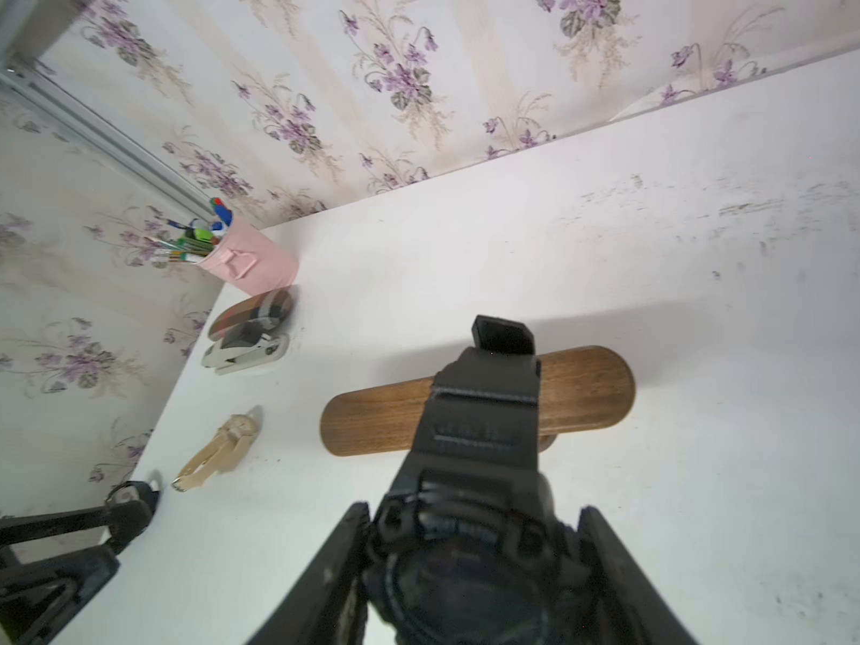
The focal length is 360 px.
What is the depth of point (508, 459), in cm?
7.9
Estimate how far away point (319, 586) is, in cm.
6.1
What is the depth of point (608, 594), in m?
0.064
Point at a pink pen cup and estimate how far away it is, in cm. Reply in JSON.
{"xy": [246, 260], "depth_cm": 54.0}
